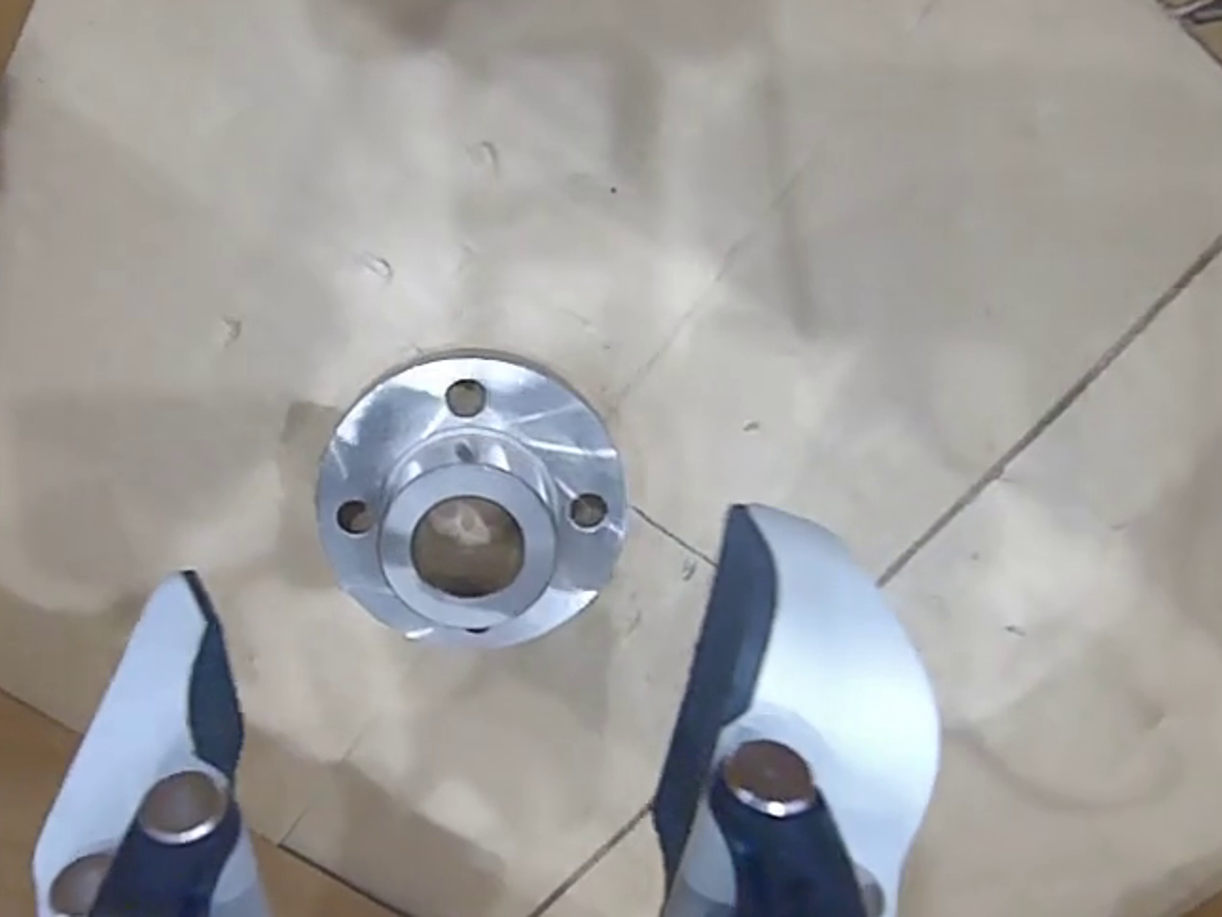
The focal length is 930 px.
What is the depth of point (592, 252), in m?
0.156
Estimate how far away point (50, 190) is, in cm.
16.0
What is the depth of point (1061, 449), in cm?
16.2
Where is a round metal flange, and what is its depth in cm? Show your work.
Pixel: (472, 512)
Edges: (317, 500), (626, 500)
Apparent size = 626 − 317 = 309 px
True size ≈ 5.7 cm
Depth = focal length × true size ÷ apparent size = 930 × 5.7 ÷ 309 = 17.2 cm
